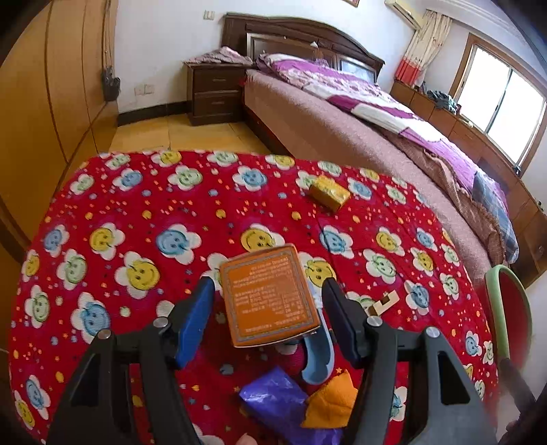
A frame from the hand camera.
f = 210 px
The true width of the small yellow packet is 0.043 metres.
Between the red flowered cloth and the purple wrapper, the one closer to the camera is the purple wrapper.
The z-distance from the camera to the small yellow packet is 0.219 metres.
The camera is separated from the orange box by 0.100 metres.
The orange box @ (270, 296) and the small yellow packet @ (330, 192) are 0.153 metres apart.
